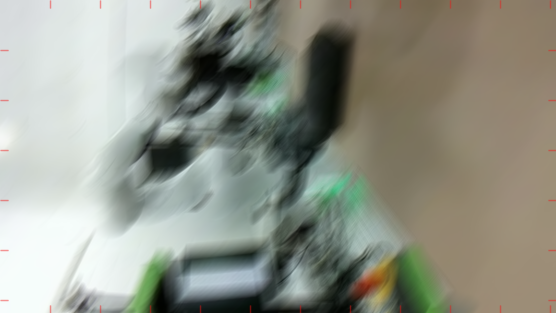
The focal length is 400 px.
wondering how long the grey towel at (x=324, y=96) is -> 214 mm
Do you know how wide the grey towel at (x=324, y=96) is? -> 81 mm
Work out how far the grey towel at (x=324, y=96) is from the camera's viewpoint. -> 733 mm
